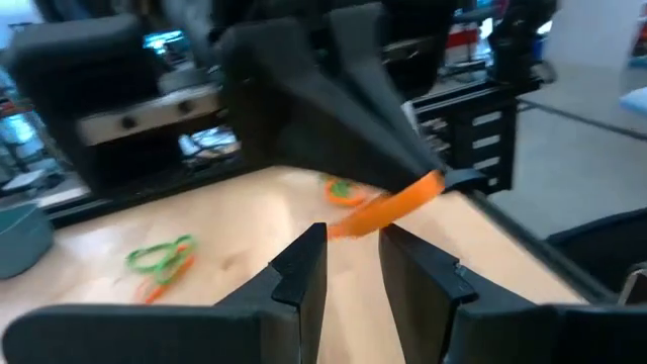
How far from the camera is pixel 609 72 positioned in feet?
8.826

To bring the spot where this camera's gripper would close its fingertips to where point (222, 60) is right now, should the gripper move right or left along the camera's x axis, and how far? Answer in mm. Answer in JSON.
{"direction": "left", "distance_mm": 45}

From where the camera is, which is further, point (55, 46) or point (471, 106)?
point (471, 106)

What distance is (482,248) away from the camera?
277mm

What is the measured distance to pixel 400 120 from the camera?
106mm

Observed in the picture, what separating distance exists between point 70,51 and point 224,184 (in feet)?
1.418

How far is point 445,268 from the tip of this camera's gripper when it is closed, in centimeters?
4.1

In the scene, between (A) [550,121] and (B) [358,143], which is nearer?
(B) [358,143]

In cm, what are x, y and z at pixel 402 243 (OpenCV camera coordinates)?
(2.1, 1.6, 8.8)

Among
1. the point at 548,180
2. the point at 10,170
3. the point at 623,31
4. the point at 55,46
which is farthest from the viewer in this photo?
the point at 10,170

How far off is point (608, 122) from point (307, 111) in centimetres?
254.3

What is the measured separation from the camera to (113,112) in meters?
0.115

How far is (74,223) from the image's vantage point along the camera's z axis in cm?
51.9

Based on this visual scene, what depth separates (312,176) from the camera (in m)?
0.472

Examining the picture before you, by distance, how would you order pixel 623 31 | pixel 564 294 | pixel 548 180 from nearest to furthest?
pixel 564 294, pixel 548 180, pixel 623 31

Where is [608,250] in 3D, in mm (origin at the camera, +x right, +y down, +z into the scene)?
(408, 94, 469)

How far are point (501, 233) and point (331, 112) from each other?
0.802 ft

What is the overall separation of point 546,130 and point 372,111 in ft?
7.890

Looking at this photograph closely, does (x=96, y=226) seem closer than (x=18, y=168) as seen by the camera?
Yes

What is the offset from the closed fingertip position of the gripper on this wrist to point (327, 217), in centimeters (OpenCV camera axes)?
(-0.9, 1.8, 26.2)

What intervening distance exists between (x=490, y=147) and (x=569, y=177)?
1.349m

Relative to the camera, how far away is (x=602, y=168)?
5.208 ft

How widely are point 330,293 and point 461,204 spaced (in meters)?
0.165

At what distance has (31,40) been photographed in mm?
93

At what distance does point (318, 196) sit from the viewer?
418 mm

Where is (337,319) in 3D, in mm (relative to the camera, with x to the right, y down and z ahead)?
(8, 102, 248)

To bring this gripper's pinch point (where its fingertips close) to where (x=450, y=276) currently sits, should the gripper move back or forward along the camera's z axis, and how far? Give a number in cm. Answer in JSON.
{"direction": "back", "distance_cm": 4.1}
